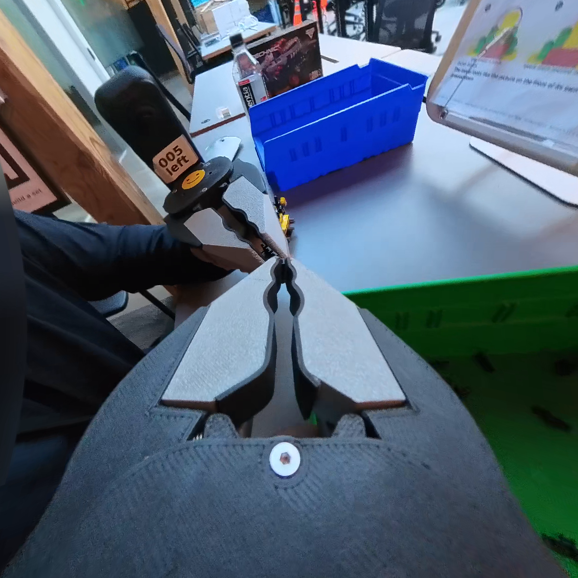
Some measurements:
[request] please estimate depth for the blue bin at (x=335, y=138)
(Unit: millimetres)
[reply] 436
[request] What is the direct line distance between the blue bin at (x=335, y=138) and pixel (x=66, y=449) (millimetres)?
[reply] 561
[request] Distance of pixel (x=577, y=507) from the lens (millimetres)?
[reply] 172
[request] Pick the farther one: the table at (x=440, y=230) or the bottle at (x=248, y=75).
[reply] bottle
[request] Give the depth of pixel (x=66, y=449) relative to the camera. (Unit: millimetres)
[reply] 271
